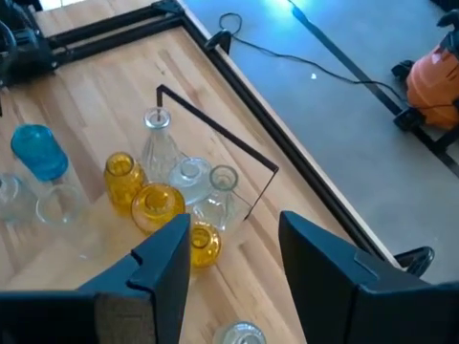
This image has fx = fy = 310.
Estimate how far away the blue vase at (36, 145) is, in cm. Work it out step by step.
Physical size ≈ 10.5 cm
Endpoints: (18, 126), (62, 174)
Size in pixels = √((62 - 18)² + (174 - 126)²) = 65 px
Depth = focal length · physical size / size in pixels = 310 · 10.5 / 65 = 50.1 cm
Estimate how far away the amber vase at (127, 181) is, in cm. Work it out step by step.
Physical size ≈ 5.0 cm
Endpoints: (107, 187), (144, 177)
Size in pixels = √((144 - 107)² + (187 - 177)²) = 38 px
Depth = focal length · physical size / size in pixels = 310 · 5.0 / 38 = 40.8 cm
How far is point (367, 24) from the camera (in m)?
2.189
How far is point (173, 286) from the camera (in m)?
0.073
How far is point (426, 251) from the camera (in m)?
0.505
